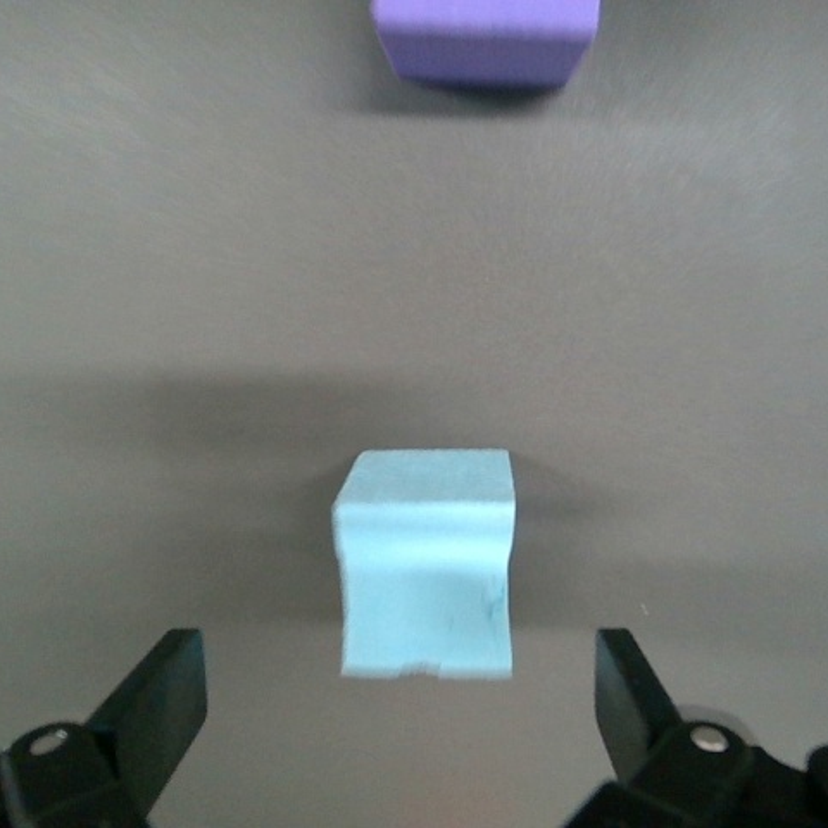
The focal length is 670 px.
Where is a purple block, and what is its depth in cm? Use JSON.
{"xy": [439, 42], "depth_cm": 19.8}
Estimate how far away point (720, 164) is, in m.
0.246
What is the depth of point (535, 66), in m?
0.215
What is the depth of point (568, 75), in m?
0.225
